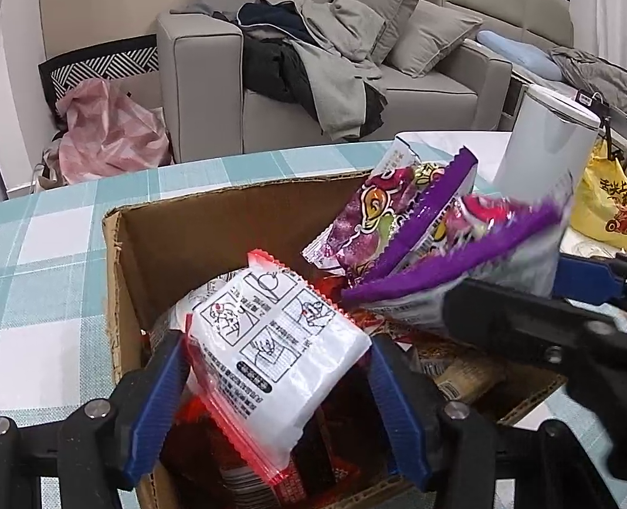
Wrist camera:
Compute the depth of the white-and-red packet @ 272,364 in camera coordinates. Answer in cm. Digits only.
Answer:
10.4
Can you tell how far the purple packet @ 383,224 is from the camera? Answer in cm. Digits only.
Answer:
17.4
Tell me whether the spot at pixel 82,328 is closer to the camera than the spot at pixel 351,116. True or false?
Answer:
true
the depth at the spot at pixel 447,208? Answer in cm. Digits only.
Answer:
14.8
Could you check if the spot at pixel 180,477 is closer to the camera than 7cm? True or false?
Answer:
false
